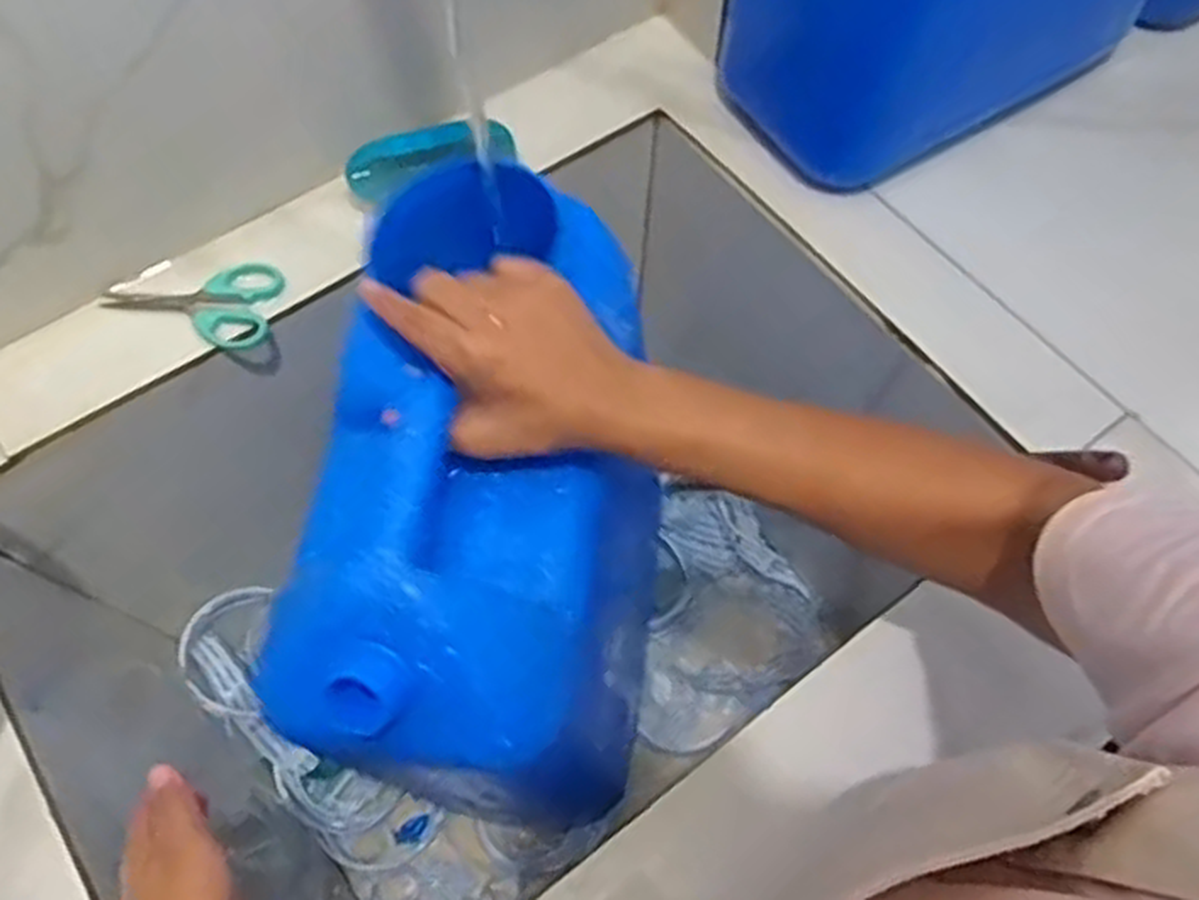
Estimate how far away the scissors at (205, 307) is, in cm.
64.7
